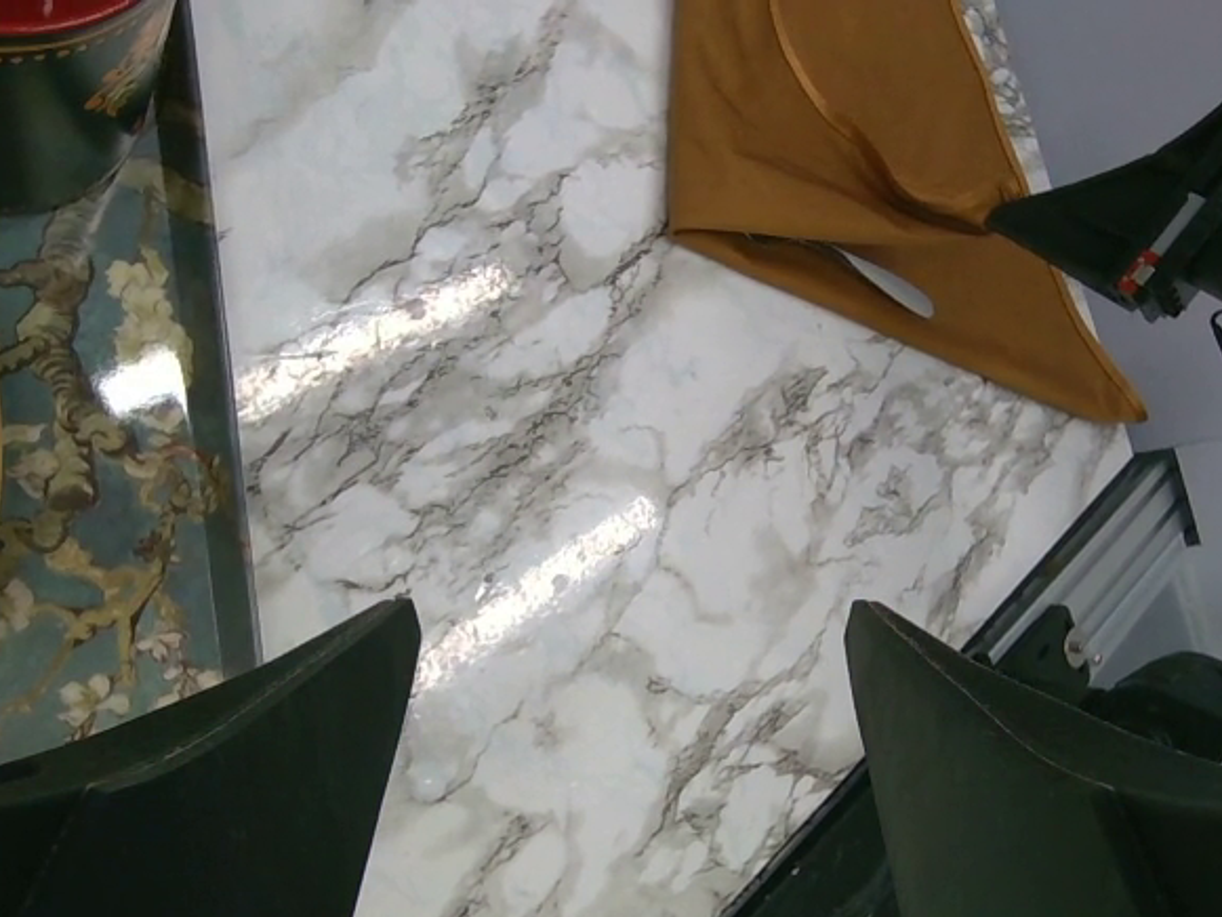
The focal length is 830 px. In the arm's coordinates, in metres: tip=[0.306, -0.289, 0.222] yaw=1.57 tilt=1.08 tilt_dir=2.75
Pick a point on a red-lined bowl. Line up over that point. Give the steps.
Red-lined bowl: at (72, 64)
Spot straight below the gripper: (342, 599)
Offset right in the picture ≈ -0.089 m
Offset up in the picture ≈ 0.127 m
Picture right, in the arm's axes = (cos(yaw), sin(yaw)) = (cos(1.57), sin(1.57)) = (0.001, 1.000)
Picture up, in the arm's axes = (-sin(yaw), cos(yaw)) = (-1.000, 0.001)
Move = offset right · picture right + offset up · picture up = -0.089 · (0.001, 1.000) + 0.127 · (-1.000, 0.001) = (-0.127, -0.089) m
Goal = tip + move = (0.306, -0.289) + (-0.127, -0.089) = (0.179, -0.378) m
Length of the move = √((-0.127)² + (-0.089)²) = 0.155 m
Lined up to begin with (within 0.02 m)? 0.155 ≥ 0.02, so no
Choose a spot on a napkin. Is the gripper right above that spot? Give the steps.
Napkin: at (833, 125)
Spot straight below the gripper: (342, 599)
Offset right in the picture ≈ 0.263 m
Offset up in the picture ≈ 0.271 m
Picture right, in the arm's axes = (cos(yaw), sin(yaw)) = (cos(1.57), sin(1.57)) = (0.001, 1.000)
Picture up, in the arm's axes = (-sin(yaw), cos(yaw)) = (-1.000, 0.001)
Move = offset right · picture right + offset up · picture up = 0.263 · (0.001, 1.000) + 0.271 · (-1.000, 0.001) = (-0.271, 0.263) m
Goal = tip + move = (0.306, -0.289) + (-0.271, 0.263) = (0.035, -0.026) m
Length of the move = √((-0.271)² + 0.263²) = 0.378 m
Lined up (within 0.02 m)? 0.378 ≥ 0.02, so no
